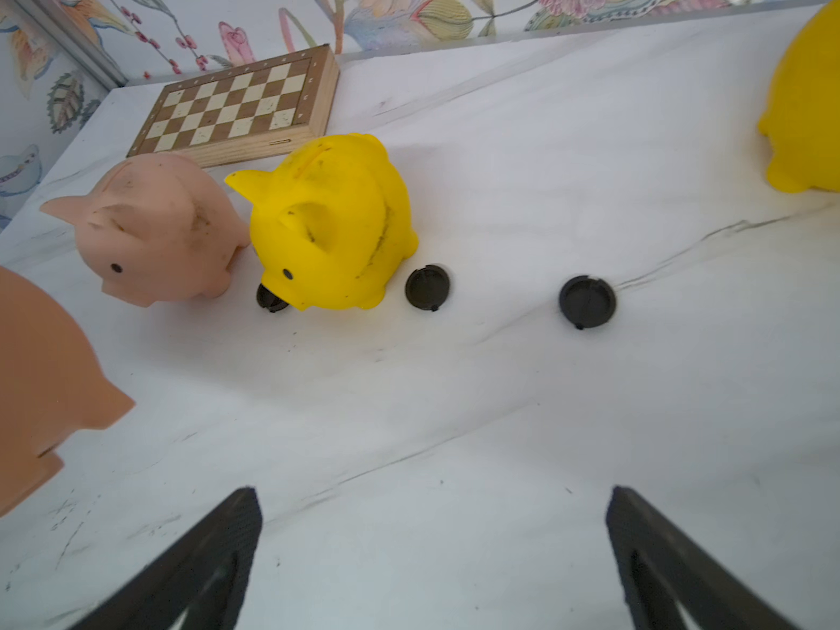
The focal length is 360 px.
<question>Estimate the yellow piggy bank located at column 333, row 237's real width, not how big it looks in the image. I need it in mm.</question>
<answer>Measured across, the yellow piggy bank located at column 333, row 237 comes to 103 mm.</answer>
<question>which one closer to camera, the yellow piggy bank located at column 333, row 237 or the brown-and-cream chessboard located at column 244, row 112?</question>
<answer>Looking at the yellow piggy bank located at column 333, row 237 and the brown-and-cream chessboard located at column 244, row 112, the camera sits closer to the yellow piggy bank.</answer>
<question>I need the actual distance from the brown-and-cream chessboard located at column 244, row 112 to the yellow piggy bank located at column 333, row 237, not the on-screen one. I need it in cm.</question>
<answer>A straight line from the brown-and-cream chessboard located at column 244, row 112 to the yellow piggy bank located at column 333, row 237 would be 29.1 cm long.</answer>
